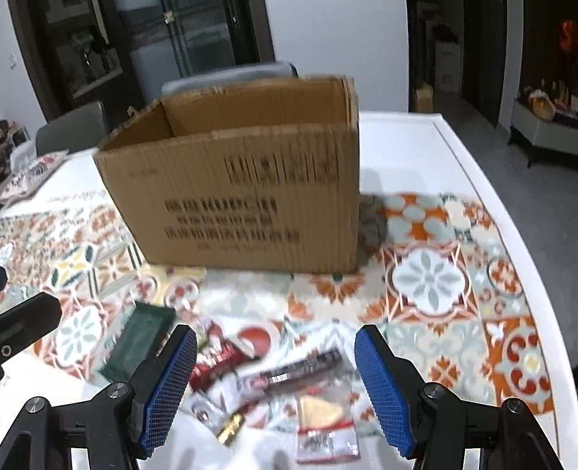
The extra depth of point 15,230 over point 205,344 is 223 millimetres.
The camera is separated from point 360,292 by 272 millimetres.
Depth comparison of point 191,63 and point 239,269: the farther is point 191,63.
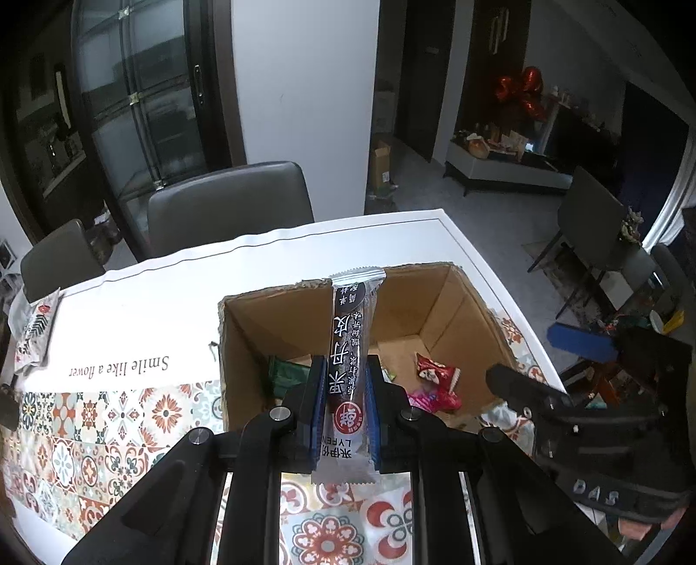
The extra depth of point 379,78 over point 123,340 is 2068 millimetres.
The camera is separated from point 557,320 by 1254 millimetres.
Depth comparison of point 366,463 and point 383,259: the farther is point 383,259.
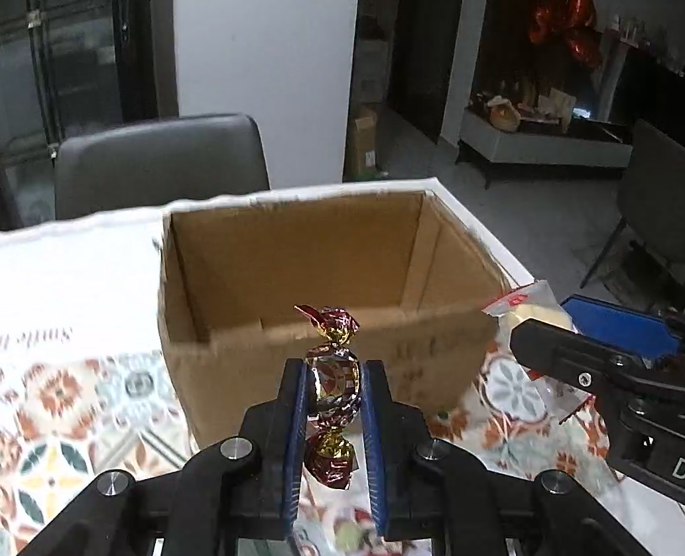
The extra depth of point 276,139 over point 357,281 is 958 millimetres.
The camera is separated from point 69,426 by 299 millimetres.
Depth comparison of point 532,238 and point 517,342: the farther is point 532,238.
